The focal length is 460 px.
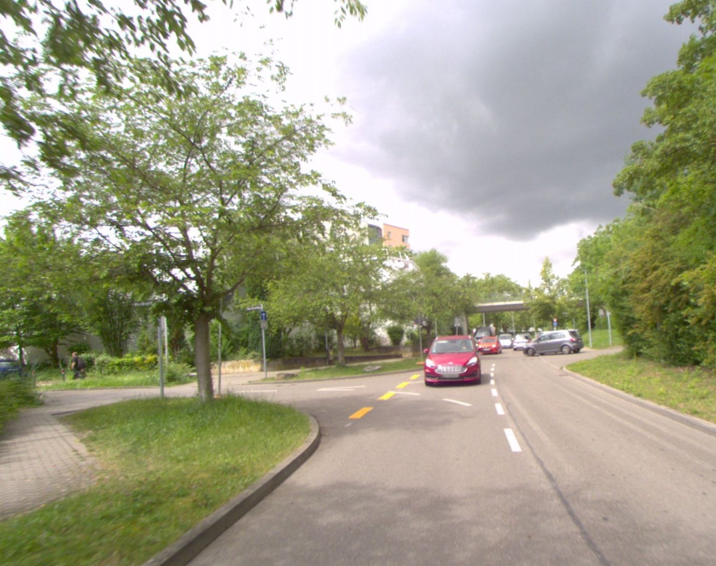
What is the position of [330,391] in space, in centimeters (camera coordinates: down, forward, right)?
(376, 1596, -81)

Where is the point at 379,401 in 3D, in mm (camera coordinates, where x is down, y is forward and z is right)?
(3308, 12664, 664)

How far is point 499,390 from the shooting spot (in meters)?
12.8

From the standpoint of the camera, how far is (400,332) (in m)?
38.7

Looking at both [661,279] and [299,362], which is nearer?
[661,279]

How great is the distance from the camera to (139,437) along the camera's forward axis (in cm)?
785

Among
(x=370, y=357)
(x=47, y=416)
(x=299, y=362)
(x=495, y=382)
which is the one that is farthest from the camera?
(x=370, y=357)

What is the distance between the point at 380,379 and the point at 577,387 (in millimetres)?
9027

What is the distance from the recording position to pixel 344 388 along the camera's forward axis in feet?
54.2

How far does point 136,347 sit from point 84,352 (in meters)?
2.79

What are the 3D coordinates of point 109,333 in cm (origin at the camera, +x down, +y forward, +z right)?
(334, 3118, -1451)

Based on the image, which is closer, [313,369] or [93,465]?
[93,465]

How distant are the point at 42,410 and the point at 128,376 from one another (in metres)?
10.6

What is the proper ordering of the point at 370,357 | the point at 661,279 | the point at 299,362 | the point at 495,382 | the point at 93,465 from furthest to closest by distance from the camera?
the point at 370,357
the point at 299,362
the point at 495,382
the point at 661,279
the point at 93,465

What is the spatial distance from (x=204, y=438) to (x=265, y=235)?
3403 mm

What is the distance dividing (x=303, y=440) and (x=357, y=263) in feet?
50.3

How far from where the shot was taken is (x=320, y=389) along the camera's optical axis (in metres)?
16.7

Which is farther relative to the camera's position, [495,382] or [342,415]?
[495,382]

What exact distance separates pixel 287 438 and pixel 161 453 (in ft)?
5.65

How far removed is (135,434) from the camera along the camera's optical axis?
28.1 ft

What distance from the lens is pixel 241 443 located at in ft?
21.5

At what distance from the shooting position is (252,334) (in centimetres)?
2878

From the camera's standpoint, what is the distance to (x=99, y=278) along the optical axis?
8830 mm
